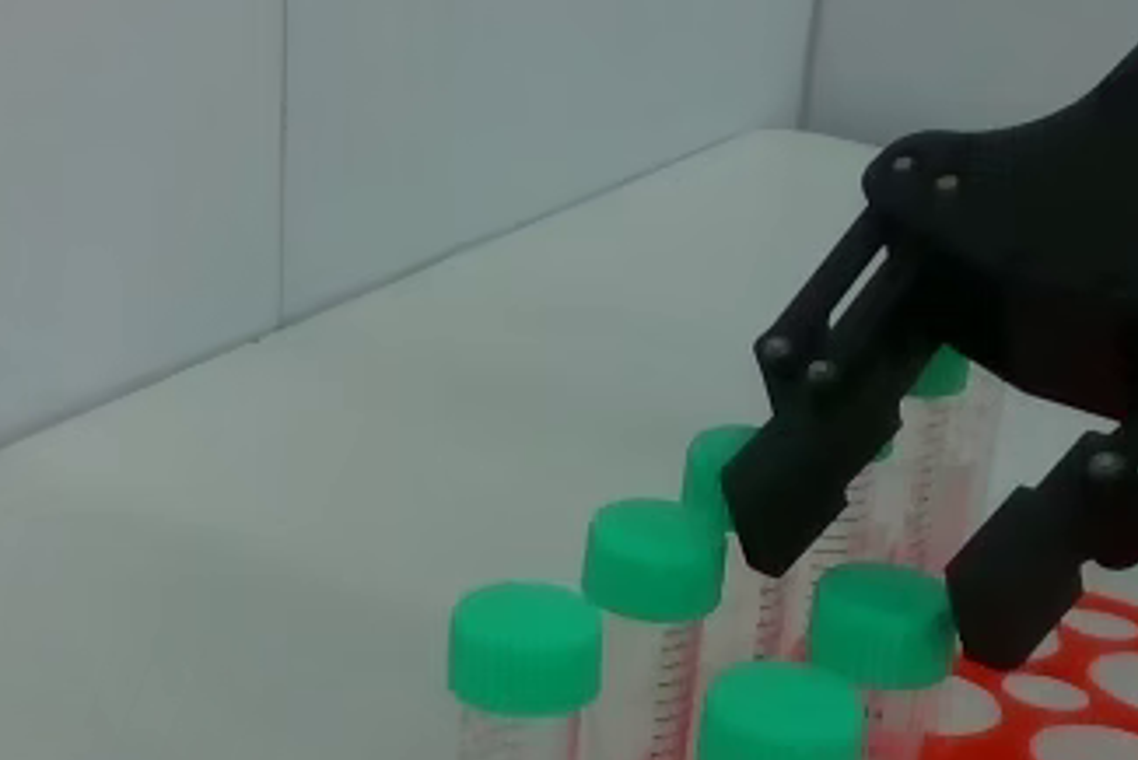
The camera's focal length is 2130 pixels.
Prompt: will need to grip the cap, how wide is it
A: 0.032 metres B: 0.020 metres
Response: B

